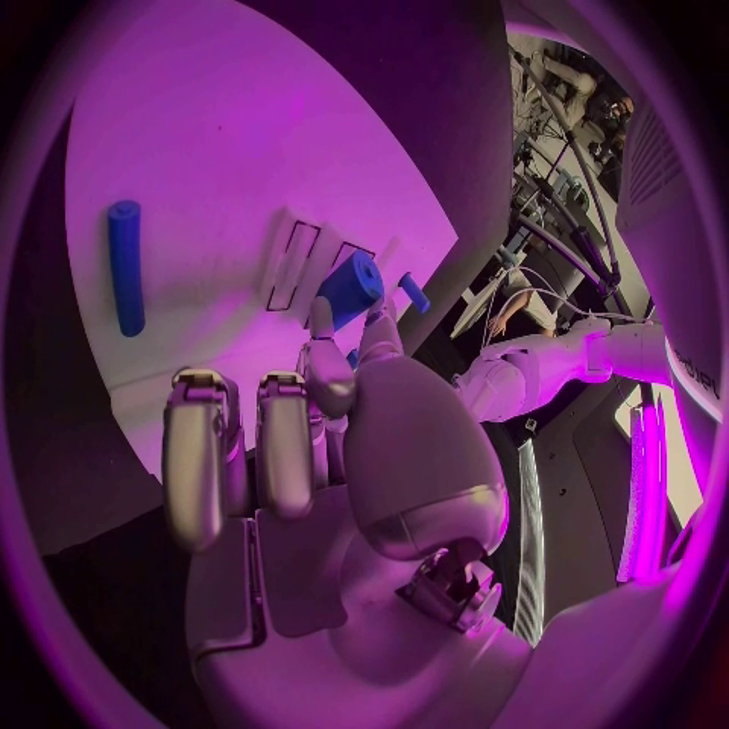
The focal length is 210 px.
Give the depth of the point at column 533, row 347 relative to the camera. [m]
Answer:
Around 0.296 m
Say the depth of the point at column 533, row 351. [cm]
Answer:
Around 29.1 cm
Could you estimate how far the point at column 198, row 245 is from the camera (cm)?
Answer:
Around 7.8 cm
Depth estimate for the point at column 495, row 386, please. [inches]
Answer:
Around 11.6 in
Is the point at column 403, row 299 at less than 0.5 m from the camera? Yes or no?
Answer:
Yes
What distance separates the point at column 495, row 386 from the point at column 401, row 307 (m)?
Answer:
Around 0.191 m
